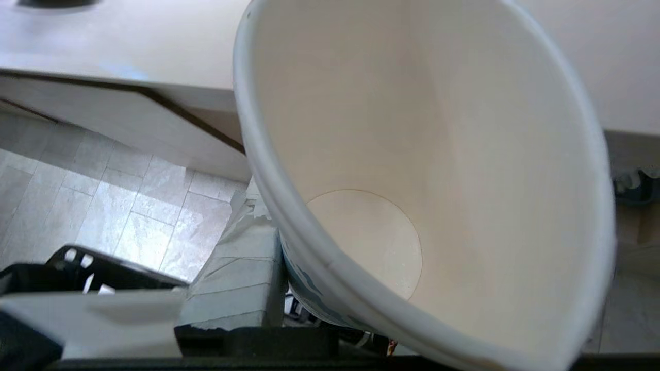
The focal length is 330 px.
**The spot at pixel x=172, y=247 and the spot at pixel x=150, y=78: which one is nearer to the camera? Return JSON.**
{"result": "spot at pixel x=150, y=78"}

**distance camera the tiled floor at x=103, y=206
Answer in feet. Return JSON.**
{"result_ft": 5.9}

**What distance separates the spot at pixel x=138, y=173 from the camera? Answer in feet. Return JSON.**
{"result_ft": 5.7}

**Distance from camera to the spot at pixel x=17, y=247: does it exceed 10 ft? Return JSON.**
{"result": false}

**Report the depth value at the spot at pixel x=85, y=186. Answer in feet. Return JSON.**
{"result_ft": 6.2}

